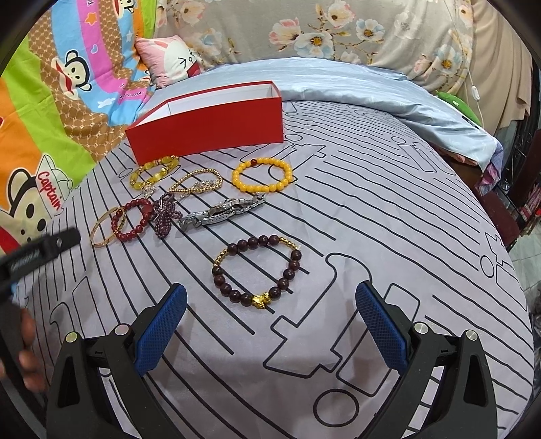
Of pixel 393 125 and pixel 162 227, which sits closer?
pixel 162 227

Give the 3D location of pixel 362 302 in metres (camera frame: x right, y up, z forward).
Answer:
(0.050, -0.041, 0.103)

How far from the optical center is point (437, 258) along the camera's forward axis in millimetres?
132

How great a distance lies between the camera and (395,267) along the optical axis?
0.439 feet

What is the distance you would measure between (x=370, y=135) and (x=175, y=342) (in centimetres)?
35.6

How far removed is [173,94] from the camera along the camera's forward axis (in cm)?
52.2

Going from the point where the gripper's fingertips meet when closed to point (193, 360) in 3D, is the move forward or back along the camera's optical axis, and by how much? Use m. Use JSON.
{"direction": "back", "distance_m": 0.028}

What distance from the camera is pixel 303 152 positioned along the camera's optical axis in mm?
248

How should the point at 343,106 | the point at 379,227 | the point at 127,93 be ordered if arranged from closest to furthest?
the point at 379,227 → the point at 343,106 → the point at 127,93

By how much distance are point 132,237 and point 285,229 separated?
0.476ft

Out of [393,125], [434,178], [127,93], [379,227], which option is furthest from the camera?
[127,93]

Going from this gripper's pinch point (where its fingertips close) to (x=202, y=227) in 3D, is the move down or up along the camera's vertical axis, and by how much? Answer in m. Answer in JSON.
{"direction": "up", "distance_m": 0.037}

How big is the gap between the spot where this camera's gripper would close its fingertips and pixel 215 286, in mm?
41

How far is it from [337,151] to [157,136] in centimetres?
24.4

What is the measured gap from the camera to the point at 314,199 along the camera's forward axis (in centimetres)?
19.1

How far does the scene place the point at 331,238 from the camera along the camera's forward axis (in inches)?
6.25

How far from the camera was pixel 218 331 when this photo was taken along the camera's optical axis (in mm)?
115

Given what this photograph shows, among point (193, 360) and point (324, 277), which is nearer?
point (193, 360)

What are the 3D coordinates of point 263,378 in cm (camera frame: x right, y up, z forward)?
(-0.5, -8.4, 9.5)

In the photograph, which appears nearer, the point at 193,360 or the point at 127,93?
the point at 193,360

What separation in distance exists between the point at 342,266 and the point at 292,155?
157 millimetres

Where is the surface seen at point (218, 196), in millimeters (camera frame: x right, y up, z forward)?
(-53, 31, 204)

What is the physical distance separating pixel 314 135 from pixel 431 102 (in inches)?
27.74

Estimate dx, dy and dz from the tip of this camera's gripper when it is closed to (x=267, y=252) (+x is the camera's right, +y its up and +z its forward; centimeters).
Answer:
(-0.4, 1.7, 2.6)

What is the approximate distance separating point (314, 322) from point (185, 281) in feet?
0.312

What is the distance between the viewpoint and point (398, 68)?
0.774 meters

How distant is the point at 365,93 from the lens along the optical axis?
16.02 inches
